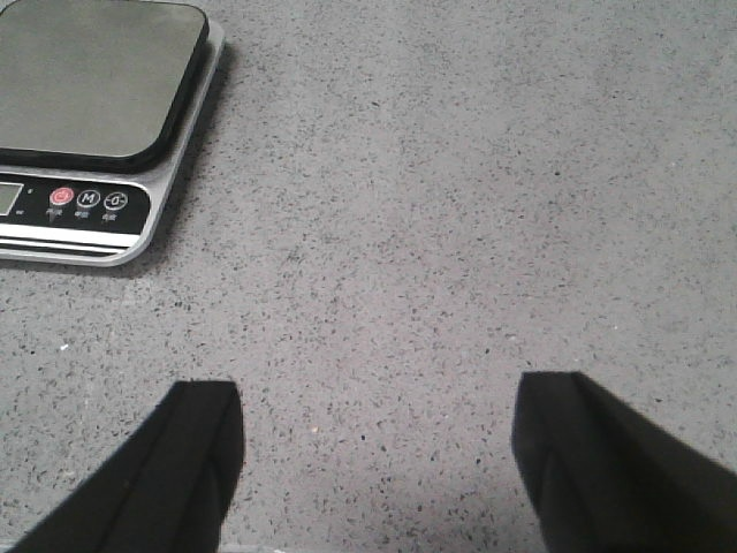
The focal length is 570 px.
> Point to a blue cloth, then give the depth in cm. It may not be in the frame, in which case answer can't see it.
can't see it
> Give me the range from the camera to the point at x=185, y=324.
28.7 cm
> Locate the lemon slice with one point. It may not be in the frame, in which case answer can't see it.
can't see it
